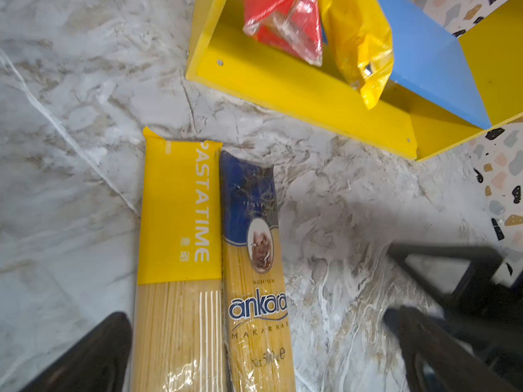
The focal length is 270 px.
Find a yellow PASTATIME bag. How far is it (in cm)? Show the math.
Pixel: (179, 361)
Edge pixels: (139, 264), (221, 264)
Apparent size = 221 - 139 = 82 px
True size ≈ 7.5 cm
Distance = focal length * true size / apparent size = 270 * 7.5 / 82 = 24.7 cm
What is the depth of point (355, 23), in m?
0.25
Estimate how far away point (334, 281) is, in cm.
36.4
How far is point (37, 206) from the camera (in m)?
0.23
